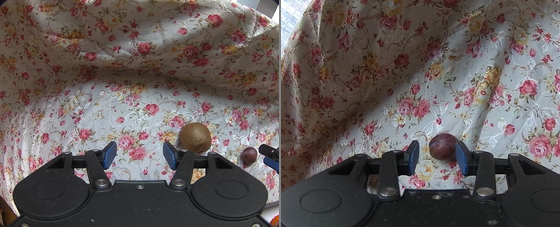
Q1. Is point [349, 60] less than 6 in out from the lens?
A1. no

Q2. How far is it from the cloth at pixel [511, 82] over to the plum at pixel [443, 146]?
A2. 4.8 in

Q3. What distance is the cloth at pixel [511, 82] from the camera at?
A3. 7.7 in

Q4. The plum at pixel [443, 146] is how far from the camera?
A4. 7.4 in

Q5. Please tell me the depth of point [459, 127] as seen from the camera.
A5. 8.4 in

